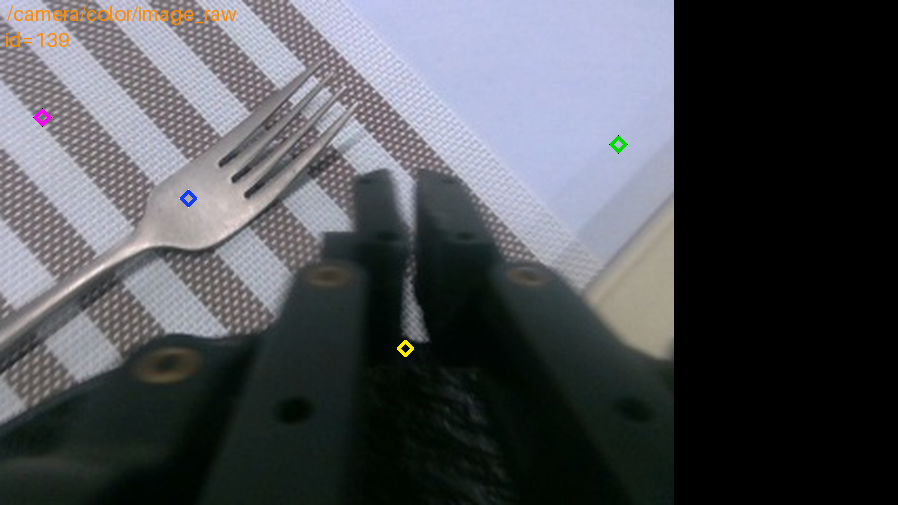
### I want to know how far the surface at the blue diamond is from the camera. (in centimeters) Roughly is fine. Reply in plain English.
13 centimetres.

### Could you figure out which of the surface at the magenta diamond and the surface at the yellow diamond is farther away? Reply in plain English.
The surface at the magenta diamond.

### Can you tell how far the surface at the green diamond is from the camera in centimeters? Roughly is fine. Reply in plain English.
The depth is 14 centimetres.

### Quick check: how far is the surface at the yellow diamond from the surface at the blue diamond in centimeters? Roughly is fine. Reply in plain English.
My estimate is 7 centimetres.

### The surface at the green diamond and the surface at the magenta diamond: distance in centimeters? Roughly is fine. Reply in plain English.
Best guess: 17 centimetres.

